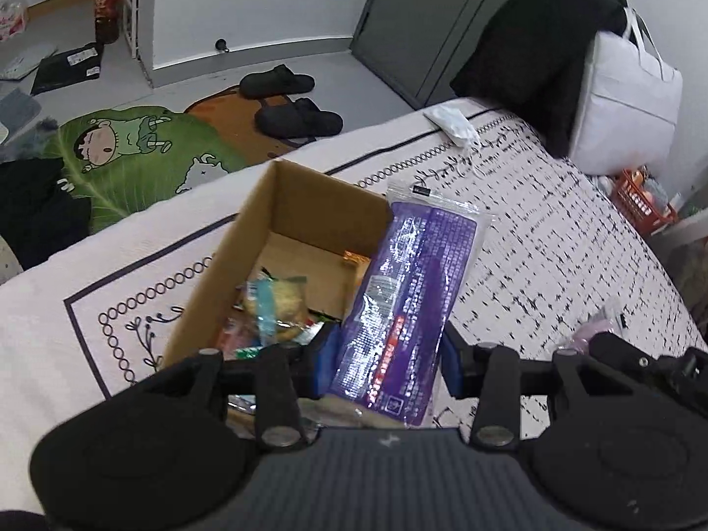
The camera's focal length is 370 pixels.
Measure the width of the purple pack near (391, 332) from the image. Report lengths in inches.
Answer:
1.4
Find the distance between the cardboard box near (298, 221) and the camera. Report lengths in inches.
Answer:
13.0
What depth would a depth sensor at the camera report for the cartoon rug near (129, 159)? Report lengths in inches.
Answer:
31.2
Tell me the distance from the viewpoint to the purple pack near (391, 332). Report lengths in inches.
Answer:
5.3
